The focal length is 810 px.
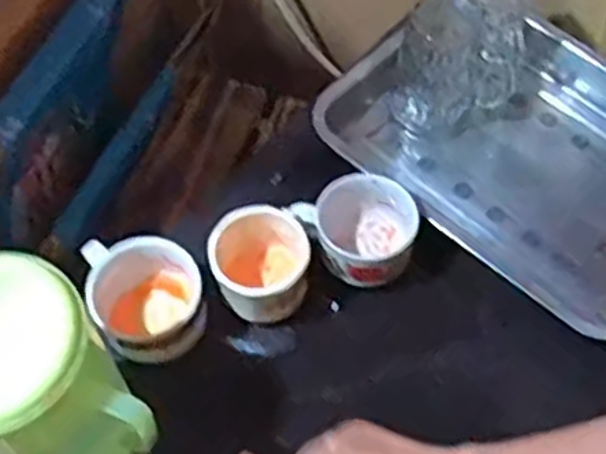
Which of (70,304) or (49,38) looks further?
(49,38)

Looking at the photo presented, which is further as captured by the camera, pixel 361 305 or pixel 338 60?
pixel 338 60

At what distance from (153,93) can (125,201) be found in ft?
0.42

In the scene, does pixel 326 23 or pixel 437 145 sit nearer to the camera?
pixel 437 145

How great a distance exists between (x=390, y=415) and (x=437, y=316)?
90 mm

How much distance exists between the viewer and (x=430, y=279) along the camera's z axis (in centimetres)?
67.9

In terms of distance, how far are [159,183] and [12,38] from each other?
0.25m

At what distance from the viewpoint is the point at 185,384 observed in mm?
662

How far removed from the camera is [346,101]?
847 mm

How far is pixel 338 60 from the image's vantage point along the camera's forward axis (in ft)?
3.32

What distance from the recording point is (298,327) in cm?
67.5

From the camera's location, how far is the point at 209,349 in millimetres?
667

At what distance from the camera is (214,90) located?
3.078ft

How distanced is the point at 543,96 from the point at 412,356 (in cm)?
30.3

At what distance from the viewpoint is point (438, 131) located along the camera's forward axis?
2.530 ft

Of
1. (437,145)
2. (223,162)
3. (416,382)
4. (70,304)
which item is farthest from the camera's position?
(223,162)

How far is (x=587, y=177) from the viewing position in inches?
29.34

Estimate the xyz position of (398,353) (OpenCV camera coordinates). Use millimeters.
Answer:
(80, 106, 675)

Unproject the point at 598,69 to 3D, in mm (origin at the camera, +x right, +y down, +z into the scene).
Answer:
(286, -153, 772)

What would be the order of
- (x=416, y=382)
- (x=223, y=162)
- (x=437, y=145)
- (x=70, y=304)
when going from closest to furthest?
(x=70, y=304)
(x=416, y=382)
(x=437, y=145)
(x=223, y=162)

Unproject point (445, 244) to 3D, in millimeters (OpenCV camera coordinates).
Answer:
(120, 14, 676)

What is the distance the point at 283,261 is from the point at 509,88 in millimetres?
261

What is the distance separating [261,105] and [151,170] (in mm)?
151
